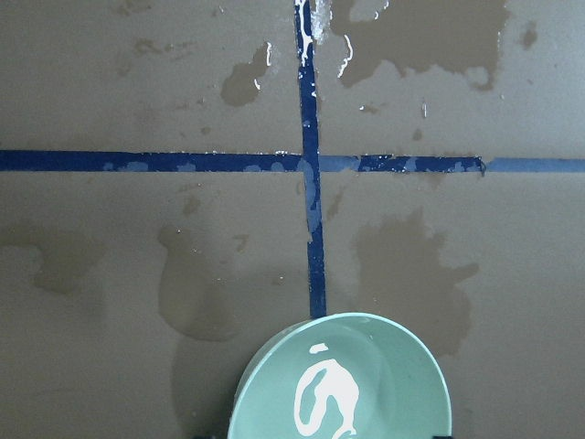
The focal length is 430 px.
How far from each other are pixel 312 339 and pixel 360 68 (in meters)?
0.165

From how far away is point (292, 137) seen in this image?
0.812 feet

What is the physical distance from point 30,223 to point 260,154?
121mm

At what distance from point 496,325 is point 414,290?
0.070 metres

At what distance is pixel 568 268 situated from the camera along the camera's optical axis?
1.019ft

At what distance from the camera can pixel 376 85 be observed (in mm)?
266

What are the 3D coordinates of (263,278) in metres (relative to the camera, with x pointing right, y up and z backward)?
(-0.016, -0.032, -0.240)

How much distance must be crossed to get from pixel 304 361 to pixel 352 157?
12.3cm

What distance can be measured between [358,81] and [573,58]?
18.4cm

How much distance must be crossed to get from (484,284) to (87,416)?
0.819ft

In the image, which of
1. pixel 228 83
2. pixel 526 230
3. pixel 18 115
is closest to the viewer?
pixel 18 115

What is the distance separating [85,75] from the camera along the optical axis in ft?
0.702

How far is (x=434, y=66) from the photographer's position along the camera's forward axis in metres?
0.280

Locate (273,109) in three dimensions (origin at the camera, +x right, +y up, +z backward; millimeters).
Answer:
(-11, 65, -244)

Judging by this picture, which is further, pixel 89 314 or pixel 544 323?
pixel 544 323

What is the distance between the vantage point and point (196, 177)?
230 millimetres

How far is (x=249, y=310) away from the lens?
0.237m

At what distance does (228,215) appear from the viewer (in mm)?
235

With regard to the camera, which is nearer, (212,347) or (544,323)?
(212,347)

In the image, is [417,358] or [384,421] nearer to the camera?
[417,358]

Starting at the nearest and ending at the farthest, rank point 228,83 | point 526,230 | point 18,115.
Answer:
point 18,115 < point 228,83 < point 526,230

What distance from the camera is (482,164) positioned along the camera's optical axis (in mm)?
289

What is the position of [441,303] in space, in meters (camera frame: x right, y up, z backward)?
(0.097, -0.053, -0.276)
